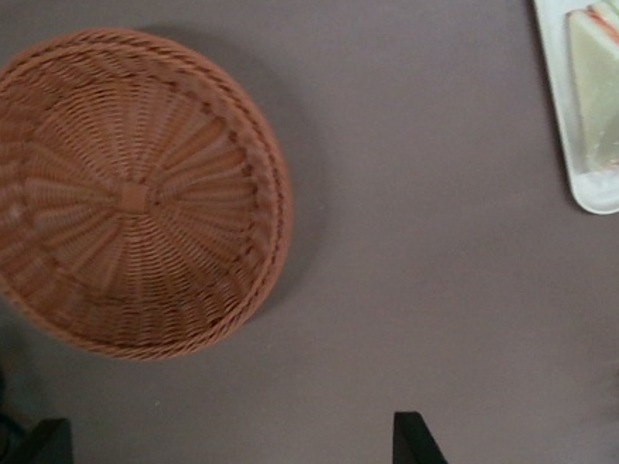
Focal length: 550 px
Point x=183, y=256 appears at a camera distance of 531 mm.
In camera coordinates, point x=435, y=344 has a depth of 570 mm.
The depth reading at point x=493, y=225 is 533 mm.
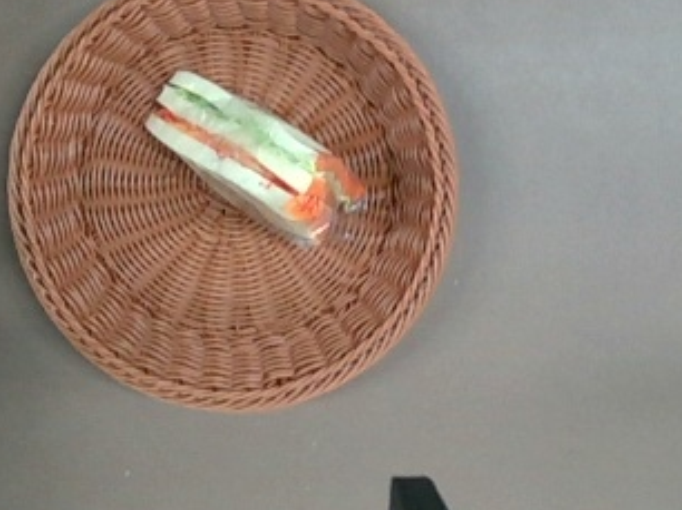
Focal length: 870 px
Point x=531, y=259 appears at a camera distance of 635 mm.
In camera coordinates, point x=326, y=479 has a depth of 654 mm.
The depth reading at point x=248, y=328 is 616 mm.
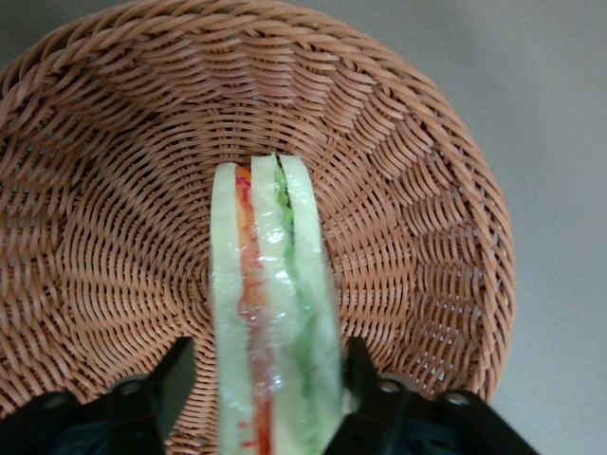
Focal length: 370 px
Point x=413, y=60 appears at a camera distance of 215 mm.
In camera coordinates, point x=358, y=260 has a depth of 219 mm.
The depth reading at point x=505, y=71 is 218 mm.
